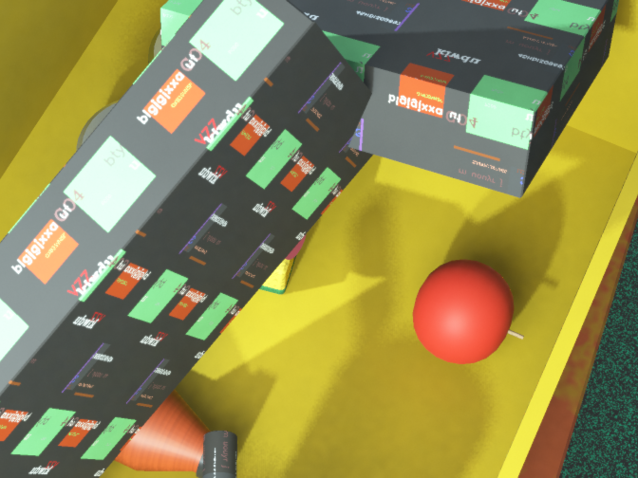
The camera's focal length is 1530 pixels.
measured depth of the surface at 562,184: 104.9 centimetres
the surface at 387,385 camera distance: 97.4 centimetres
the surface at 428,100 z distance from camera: 80.3 centimetres
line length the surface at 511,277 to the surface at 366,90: 25.3 centimetres
